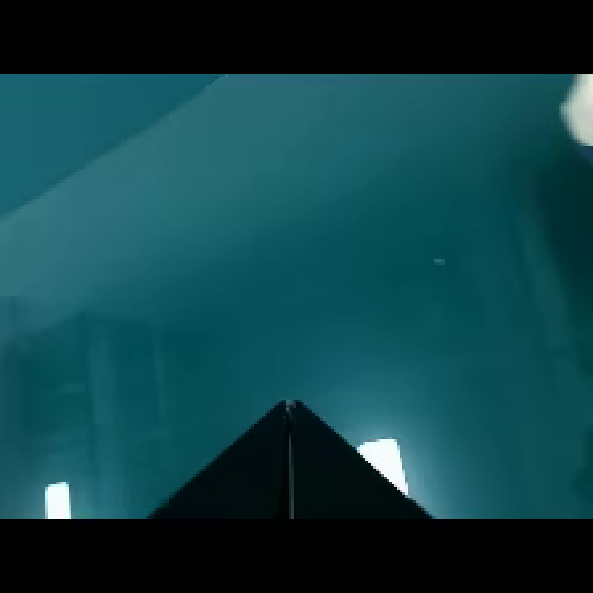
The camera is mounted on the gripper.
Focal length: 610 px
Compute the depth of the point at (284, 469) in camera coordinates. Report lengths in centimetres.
14.2 cm.
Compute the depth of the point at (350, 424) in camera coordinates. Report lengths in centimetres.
46.3 cm.
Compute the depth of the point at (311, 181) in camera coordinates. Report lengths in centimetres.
51.0 cm.
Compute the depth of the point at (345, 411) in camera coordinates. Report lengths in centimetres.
46.7 cm.
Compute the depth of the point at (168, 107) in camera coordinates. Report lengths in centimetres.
60.7 cm.
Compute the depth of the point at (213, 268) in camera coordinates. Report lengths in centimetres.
55.1 cm.
